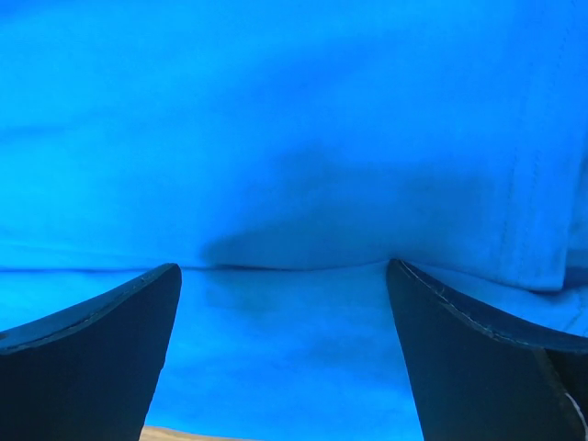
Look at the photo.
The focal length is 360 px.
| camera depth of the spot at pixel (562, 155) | 0.126 metres. |
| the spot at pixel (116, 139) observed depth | 0.160 metres. |
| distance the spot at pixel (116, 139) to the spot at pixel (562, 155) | 0.177 metres. |
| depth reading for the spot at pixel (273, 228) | 0.158 metres. |
